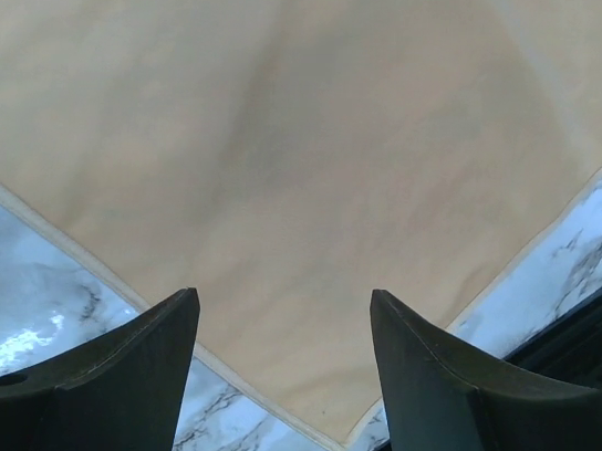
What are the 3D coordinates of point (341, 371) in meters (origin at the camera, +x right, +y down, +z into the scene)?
(0.027, 0.099, 0.288)

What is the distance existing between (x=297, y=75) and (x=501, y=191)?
0.558ft

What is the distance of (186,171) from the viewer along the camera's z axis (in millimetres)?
224

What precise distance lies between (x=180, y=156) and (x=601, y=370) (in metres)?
0.398

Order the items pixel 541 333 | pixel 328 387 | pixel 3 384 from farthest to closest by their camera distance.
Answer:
pixel 541 333, pixel 328 387, pixel 3 384

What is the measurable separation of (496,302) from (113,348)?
0.305 metres

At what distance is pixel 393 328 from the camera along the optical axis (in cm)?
11.5

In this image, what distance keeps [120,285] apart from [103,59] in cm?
11.0

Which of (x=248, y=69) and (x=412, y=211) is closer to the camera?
(x=248, y=69)

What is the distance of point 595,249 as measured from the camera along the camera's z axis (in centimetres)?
35.8

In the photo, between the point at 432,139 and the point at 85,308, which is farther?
the point at 432,139

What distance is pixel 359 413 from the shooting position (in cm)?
30.2

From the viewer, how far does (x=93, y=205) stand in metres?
0.211

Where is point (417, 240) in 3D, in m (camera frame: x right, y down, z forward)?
(0.077, 0.010, 0.287)

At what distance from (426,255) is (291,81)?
0.477 ft

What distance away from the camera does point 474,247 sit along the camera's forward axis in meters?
0.307

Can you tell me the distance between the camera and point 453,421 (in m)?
0.070

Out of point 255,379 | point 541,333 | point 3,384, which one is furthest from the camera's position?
point 541,333

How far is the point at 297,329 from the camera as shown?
268mm

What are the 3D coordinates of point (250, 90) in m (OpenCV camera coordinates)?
(-0.026, -0.070, 0.227)

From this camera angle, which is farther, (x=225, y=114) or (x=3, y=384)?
(x=225, y=114)

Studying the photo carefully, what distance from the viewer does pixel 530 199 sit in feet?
1.042
